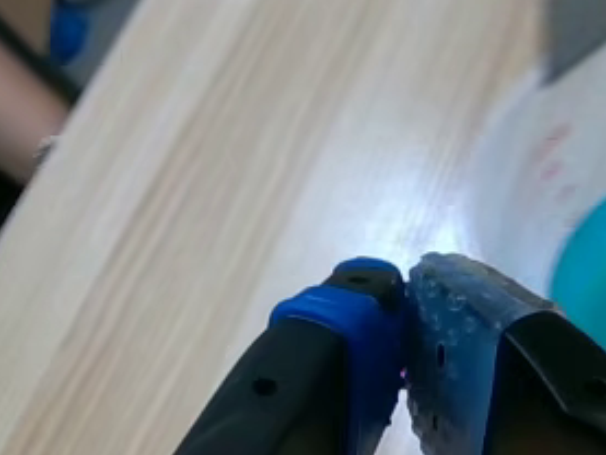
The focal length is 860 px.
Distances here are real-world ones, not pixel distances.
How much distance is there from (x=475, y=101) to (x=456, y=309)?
22.4 centimetres

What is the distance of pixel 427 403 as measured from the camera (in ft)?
0.382

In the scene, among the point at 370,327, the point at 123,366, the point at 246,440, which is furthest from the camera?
the point at 123,366

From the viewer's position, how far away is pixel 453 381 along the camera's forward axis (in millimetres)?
107

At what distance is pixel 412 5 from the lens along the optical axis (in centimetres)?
35.9

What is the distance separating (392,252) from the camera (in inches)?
11.78

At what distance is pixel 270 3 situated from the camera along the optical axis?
15.83 inches

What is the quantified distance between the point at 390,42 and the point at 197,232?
0.361 ft

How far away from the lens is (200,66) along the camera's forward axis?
0.402 metres

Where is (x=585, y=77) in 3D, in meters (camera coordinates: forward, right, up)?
(0.204, 0.067, 0.036)

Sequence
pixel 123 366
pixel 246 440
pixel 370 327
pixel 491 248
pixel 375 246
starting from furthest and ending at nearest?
pixel 123 366
pixel 375 246
pixel 491 248
pixel 370 327
pixel 246 440

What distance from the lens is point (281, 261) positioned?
32.0 centimetres

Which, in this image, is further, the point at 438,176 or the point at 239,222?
the point at 239,222

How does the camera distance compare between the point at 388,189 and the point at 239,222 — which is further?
the point at 239,222

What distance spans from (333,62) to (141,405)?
6.27 inches

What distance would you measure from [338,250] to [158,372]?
81 millimetres

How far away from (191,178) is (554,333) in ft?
0.924

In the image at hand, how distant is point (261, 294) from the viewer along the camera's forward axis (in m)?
0.316

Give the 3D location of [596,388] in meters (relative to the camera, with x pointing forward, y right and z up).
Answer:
(0.088, 0.030, -0.017)

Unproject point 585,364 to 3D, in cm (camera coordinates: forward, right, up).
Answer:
(9.0, 3.0, -1.5)

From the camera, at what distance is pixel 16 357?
0.358 metres

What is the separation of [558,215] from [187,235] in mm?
168
